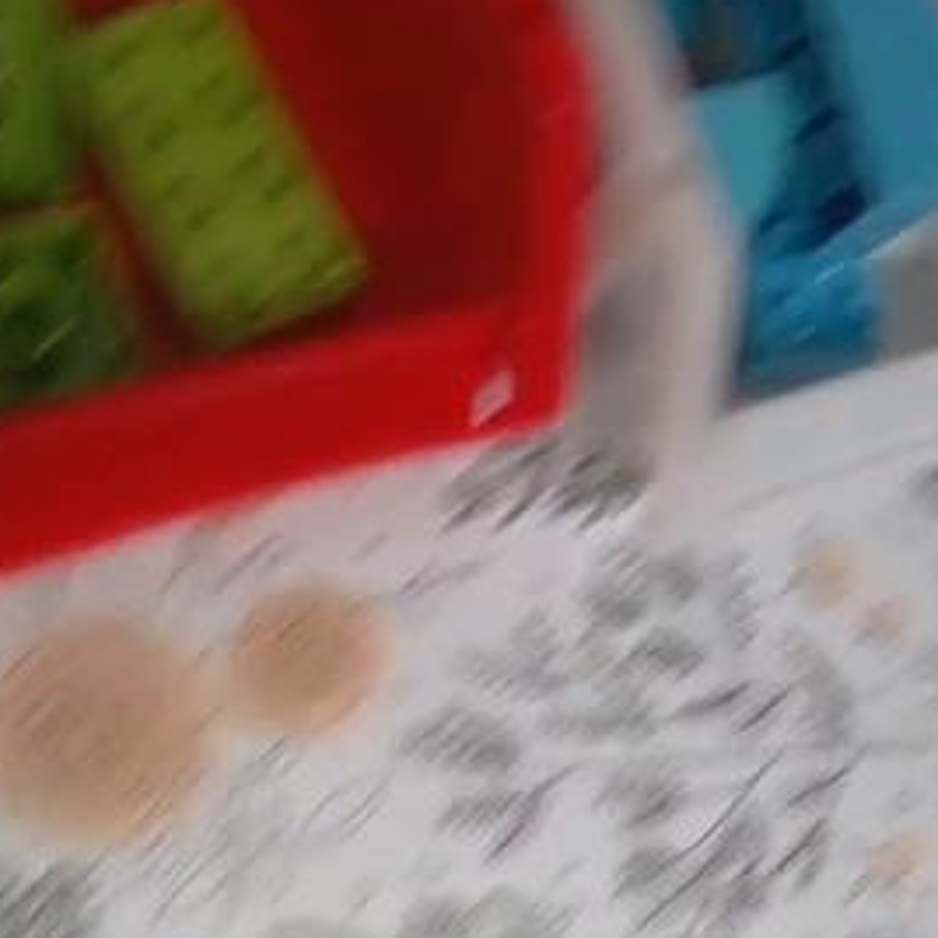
Suppose each object is pasted where the other one was. Is the lime green brick seen at (15, 292) now to the right or left of the lime green lego seen at (250, 239)?
Answer: right
If someone looked at this image through the back of the sheet, on which side of the lime green lego seen at (250, 239) would they see the lime green brick seen at (15, 292), left or right?
Answer: right
